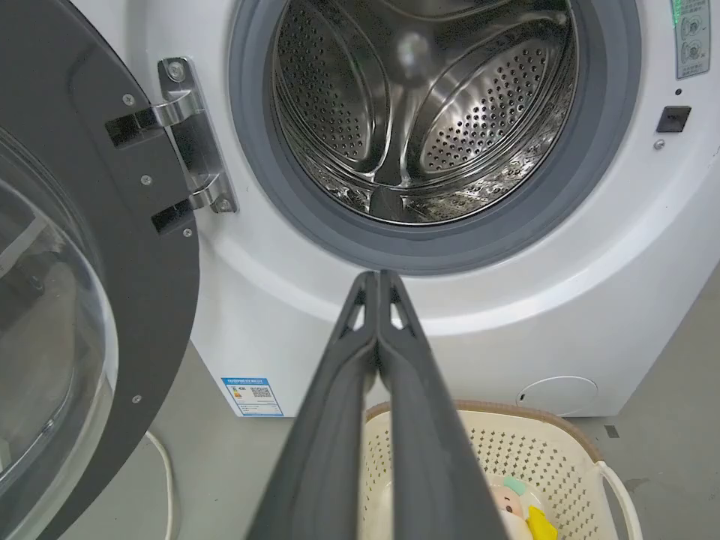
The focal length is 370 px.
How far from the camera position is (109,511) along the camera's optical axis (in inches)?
21.89

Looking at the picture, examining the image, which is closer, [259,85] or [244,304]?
[259,85]

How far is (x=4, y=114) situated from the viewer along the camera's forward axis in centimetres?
21.1

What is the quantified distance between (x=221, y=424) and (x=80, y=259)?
1.607 ft

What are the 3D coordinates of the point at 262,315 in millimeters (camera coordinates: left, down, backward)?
(118, 54, -450)

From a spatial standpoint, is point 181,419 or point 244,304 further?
point 181,419

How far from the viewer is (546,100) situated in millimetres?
340

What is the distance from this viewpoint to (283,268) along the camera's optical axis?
0.425 meters

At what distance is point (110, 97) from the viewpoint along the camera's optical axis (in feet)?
0.820

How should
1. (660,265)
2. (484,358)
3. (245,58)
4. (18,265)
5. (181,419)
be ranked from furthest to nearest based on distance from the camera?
(181,419), (484,358), (660,265), (245,58), (18,265)

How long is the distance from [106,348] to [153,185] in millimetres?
126

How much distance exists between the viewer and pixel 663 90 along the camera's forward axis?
0.266m

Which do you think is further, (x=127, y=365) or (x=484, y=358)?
(x=484, y=358)

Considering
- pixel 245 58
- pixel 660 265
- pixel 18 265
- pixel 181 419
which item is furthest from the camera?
pixel 181 419

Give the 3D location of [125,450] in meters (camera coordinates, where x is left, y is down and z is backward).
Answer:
(0.211, 0.163, -0.341)

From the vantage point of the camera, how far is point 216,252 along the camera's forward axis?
39.4 cm

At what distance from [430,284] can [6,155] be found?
14.30 inches

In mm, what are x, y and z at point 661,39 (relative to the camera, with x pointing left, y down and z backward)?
(-225, -173, -245)

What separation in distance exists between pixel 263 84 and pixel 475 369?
0.410 m

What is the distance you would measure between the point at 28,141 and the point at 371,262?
0.941ft

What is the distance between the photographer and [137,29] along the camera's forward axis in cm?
27.5

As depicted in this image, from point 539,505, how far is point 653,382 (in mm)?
317

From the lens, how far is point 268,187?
14.14 inches
